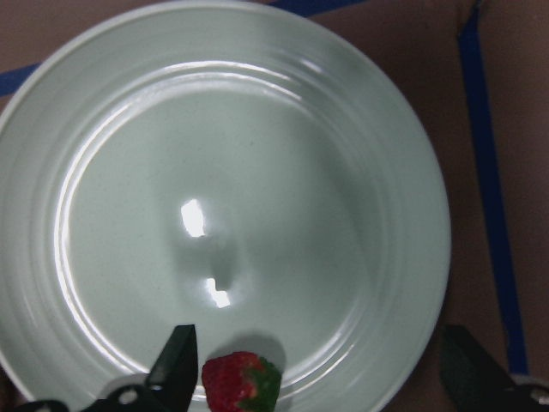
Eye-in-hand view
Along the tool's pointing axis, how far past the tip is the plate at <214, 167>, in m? Around 0.030 m forward.
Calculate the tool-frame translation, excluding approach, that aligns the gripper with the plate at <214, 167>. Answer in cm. Shift 4.1 cm left and 7.3 cm up.
